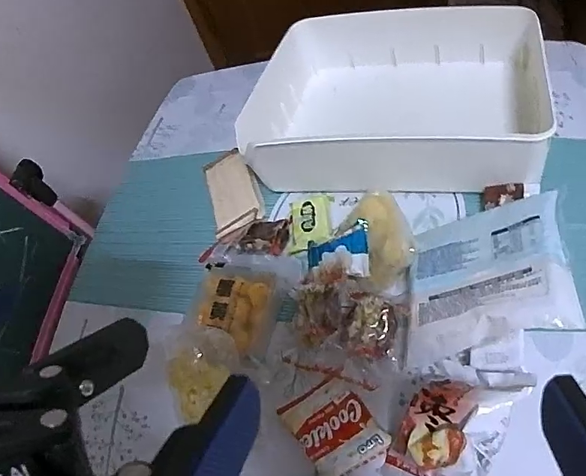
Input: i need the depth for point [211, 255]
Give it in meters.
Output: Approx. 0.448 m
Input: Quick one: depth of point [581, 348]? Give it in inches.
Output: Approx. 12.1 in
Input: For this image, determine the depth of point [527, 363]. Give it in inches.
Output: Approx. 12.6 in
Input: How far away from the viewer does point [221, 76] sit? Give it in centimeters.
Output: Approx. 73.1 cm
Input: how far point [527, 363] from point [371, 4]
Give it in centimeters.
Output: Approx. 137.4 cm
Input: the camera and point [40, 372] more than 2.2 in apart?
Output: Yes
